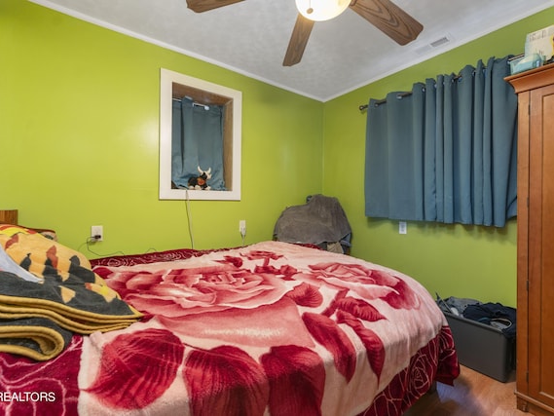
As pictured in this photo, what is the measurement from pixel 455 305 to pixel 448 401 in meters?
0.78

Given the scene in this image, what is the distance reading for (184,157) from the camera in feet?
8.06

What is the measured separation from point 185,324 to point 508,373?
2007mm

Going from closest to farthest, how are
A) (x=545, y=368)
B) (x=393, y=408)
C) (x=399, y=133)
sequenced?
(x=393, y=408), (x=545, y=368), (x=399, y=133)

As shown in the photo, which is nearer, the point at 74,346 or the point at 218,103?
the point at 74,346

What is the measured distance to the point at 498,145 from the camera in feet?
5.78

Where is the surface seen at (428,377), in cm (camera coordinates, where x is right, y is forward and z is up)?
(63, 110, -71)

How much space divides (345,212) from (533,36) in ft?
6.40

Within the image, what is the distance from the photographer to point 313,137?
3181 mm

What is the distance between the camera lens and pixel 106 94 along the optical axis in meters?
1.95

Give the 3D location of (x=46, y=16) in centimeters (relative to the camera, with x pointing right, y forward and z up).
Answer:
(-151, 174, 125)

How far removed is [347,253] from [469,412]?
1.62 meters

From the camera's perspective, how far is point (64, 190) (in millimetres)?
1818

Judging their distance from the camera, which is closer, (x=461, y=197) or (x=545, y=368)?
(x=545, y=368)

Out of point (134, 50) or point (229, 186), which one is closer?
point (134, 50)

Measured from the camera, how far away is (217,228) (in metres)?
2.48

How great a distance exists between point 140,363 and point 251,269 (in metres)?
0.90

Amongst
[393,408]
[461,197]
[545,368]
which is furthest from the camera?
[461,197]

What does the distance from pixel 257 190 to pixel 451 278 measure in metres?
1.88

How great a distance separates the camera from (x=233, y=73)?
254cm

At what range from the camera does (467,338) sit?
1753mm

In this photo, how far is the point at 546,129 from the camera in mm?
1291

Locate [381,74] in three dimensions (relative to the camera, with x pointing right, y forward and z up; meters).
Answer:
(1.03, 2.61, 1.32)
